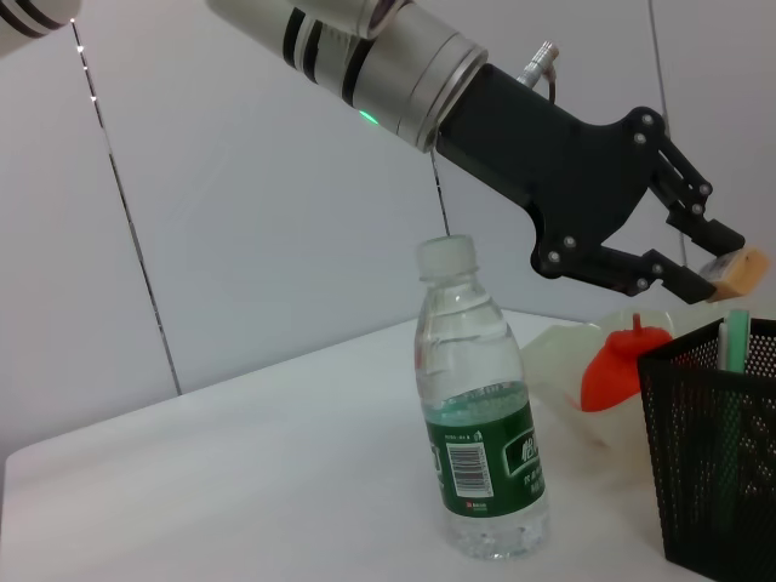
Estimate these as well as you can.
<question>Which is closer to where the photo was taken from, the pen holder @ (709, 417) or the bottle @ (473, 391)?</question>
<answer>It looks like the pen holder is nearer.</answer>
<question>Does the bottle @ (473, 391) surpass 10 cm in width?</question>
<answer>No.</answer>
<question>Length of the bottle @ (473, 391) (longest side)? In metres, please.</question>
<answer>I make the bottle @ (473, 391) about 0.177 m.</answer>
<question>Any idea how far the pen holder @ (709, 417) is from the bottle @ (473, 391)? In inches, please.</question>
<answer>It comes to 4.5 in.</answer>
